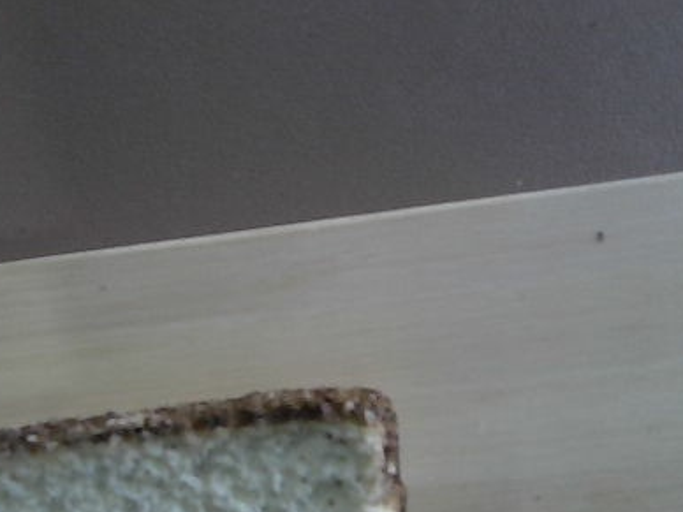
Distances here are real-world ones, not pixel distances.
For the log: distance between the point at (x=365, y=141) and the point at (x=432, y=271)? Tell me briefly.
Answer: That's roughly 3.4 cm.
How far is the point at (x=365, y=141) from me, looking through this camera? Tell me briefly.
Answer: Roughly 17.9 cm.
What is the distance between the camera and the point at (x=576, y=238)? Tell me briefly.
Answer: The point at (x=576, y=238) sits about 16.6 cm away.
The point at (x=227, y=155) from the point at (x=576, y=238), distance? Tell me briefly.
Answer: Estimated: 7.5 cm.
What is the distance between the point at (x=412, y=122) and the point at (x=217, y=194), measured point to point? Tell me briefly.
Answer: Estimated: 4.5 cm.
depth from camera for the point at (x=412, y=122)
Tell me briefly.
Answer: Around 17.9 cm.
How far does the point at (x=432, y=271) lie from the point of view of this shot? Tell me briefly.
Answer: Looks like 16.5 cm.
How far is the point at (x=217, y=194) from where the picture was taken? Tell me briefly.
Answer: 17.8 cm, roughly.
